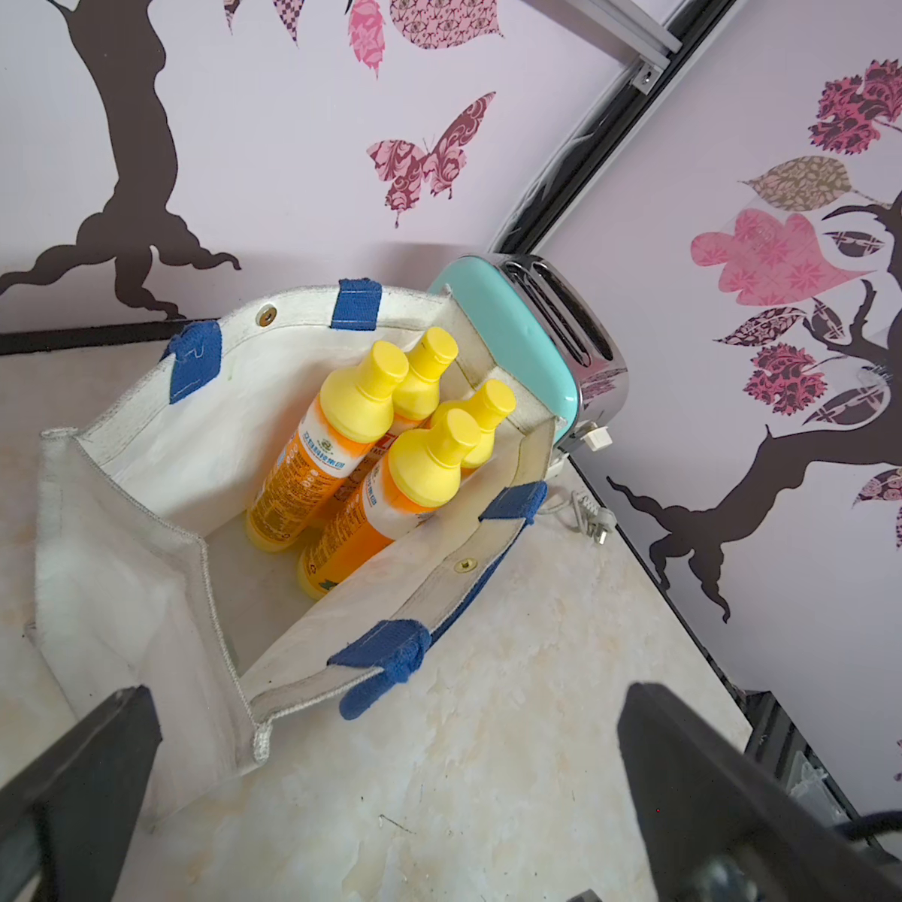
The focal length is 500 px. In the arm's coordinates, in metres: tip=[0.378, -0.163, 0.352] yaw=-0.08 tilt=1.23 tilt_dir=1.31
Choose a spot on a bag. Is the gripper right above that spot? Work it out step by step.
Bag: at (171, 609)
Going straight down, the gripper lands at: (142, 850)
Error right in the picture ~ -0.033 m (measured parallel to the ground, though from here the point appears right of the landing spot)
Error up in the picture ~ 0.065 m
Picture right, in the arm's axes = (cos(yaw), sin(yaw)) = (cos(-0.08), sin(-0.08)) = (0.997, -0.080)
Picture up, in the arm's axes = (-sin(yaw), cos(yaw)) = (0.080, 0.997)
Move = error right * picture right + error up * picture up = -0.033 * (0.997, -0.080) + 0.065 * (0.080, 0.997) = (-0.028, 0.067) m
Goal = tip + move = (0.378, -0.163) + (-0.028, 0.067) = (0.350, -0.096) m
Distance to move = sqrt((-0.028)**2 + 0.067**2) = 0.073 m
Lined up (within 0.02 m)? 0.073 >= 0.02, so no
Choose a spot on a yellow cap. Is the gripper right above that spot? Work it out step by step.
Yellow cap: at (416, 396)
Going straight down, the gripper lands at: (142, 850)
Error right in the picture ~ 0.094 m
Error up in the picture ~ 0.239 m
Picture right, in the arm's axes = (cos(yaw), sin(yaw)) = (cos(-0.08), sin(-0.08)) = (0.997, -0.080)
Picture up, in the arm's axes = (-sin(yaw), cos(yaw)) = (0.080, 0.997)
Move = error right * picture right + error up * picture up = 0.094 * (0.997, -0.080) + 0.239 * (0.080, 0.997) = (0.113, 0.231) m
Goal = tip + move = (0.378, -0.163) + (0.113, 0.231) = (0.491, 0.068) m
Distance to move = sqrt(0.113**2 + 0.231**2) = 0.257 m
Lined up (within 0.02 m)? 0.257 >= 0.02, so no
